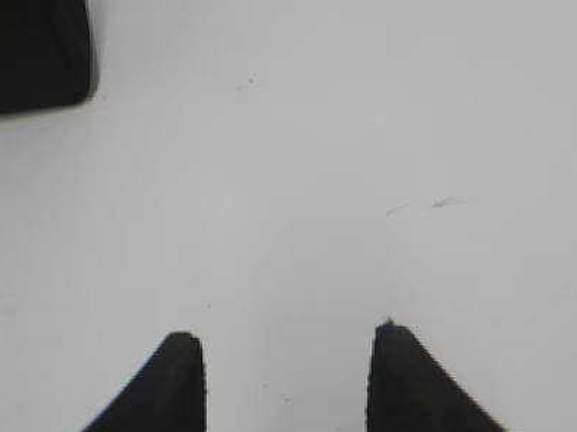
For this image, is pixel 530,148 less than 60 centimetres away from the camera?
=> yep
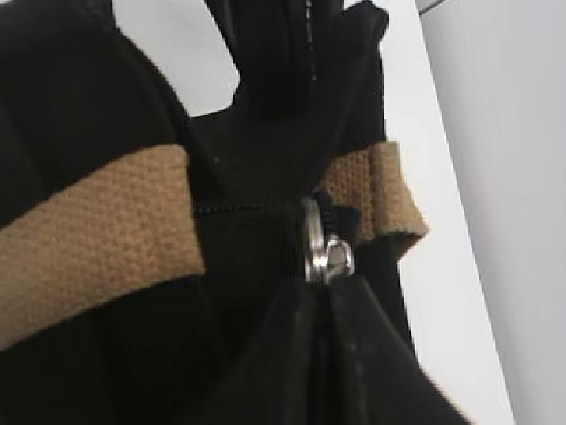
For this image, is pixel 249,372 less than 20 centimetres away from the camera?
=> yep
